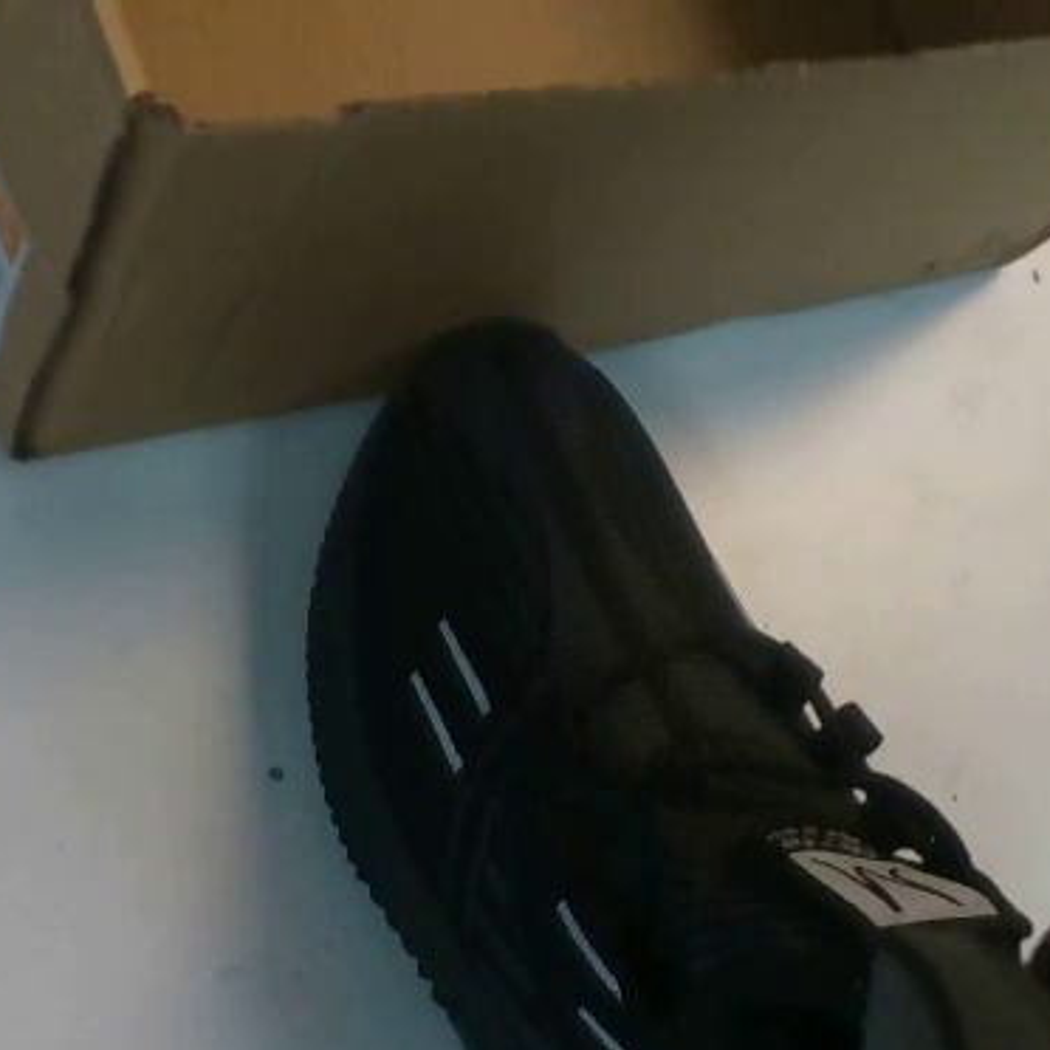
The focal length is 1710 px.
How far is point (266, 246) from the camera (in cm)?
32.4
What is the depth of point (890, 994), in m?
0.106
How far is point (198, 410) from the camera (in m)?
0.393
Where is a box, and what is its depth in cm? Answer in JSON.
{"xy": [204, 210], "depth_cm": 30.4}
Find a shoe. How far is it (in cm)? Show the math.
Pixel: (611, 811)
Edges: (408, 946), (865, 758)
Apparent span = sqrt((865 - 408)^2 + (946 - 758)^2) = 494 px
Physical span ≈ 10.2 cm
Depth = focal length * physical span / apparent span = 1710 * 10.2 / 494 = 35.3 cm
